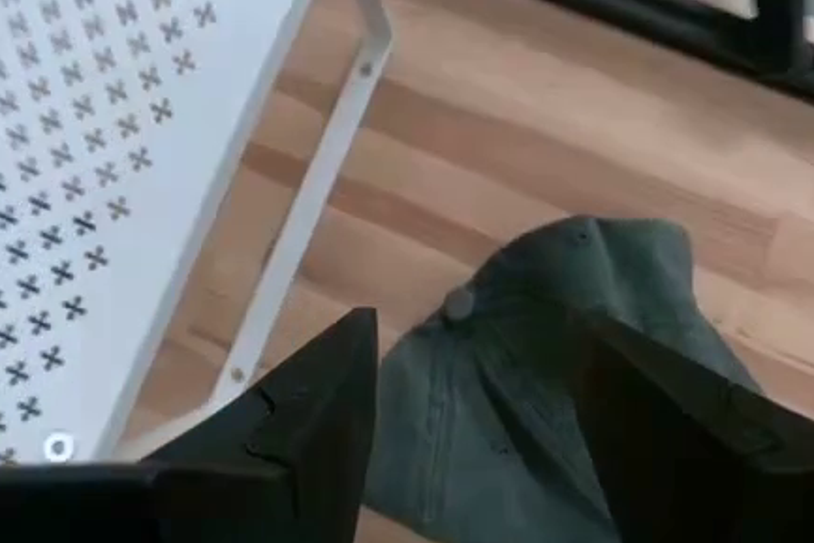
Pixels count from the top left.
The remaining forward travel before the fingers are even with the white perforated stand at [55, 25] is 0.099m.
To point right at the white perforated stand, I need to shift 0.124m to the left and 0.048m up.
